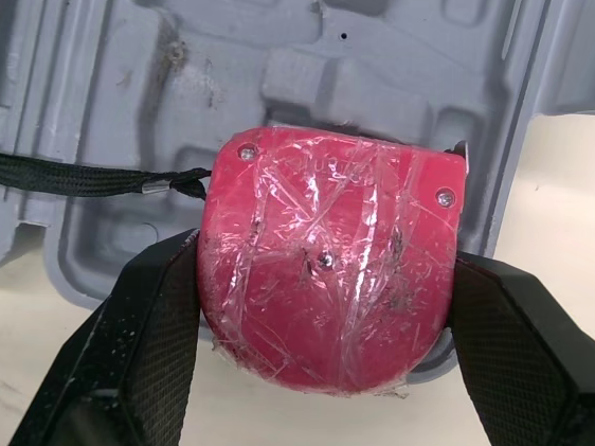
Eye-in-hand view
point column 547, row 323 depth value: 6.6 centimetres
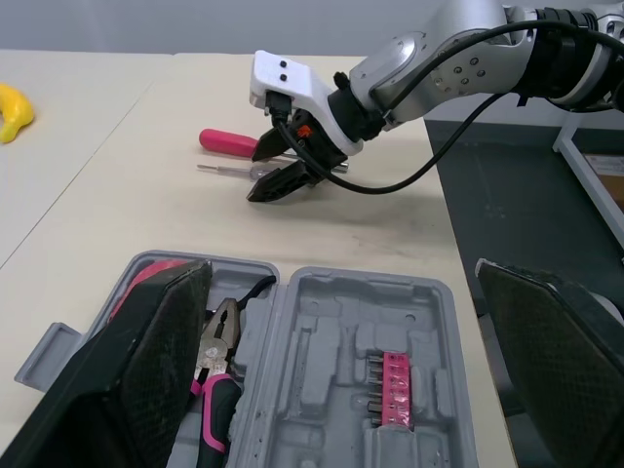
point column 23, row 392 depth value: 24.3 centimetres
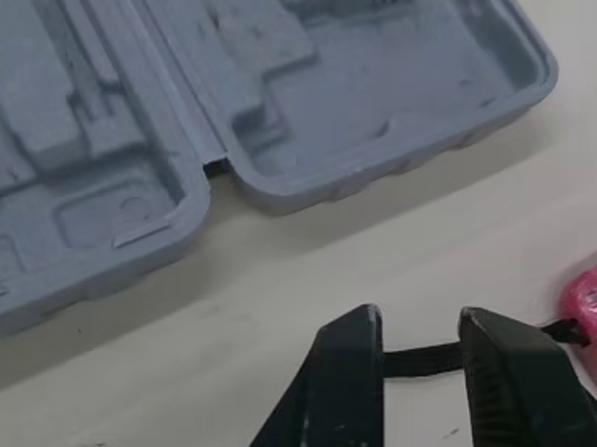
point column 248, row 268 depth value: 18.9 centimetres
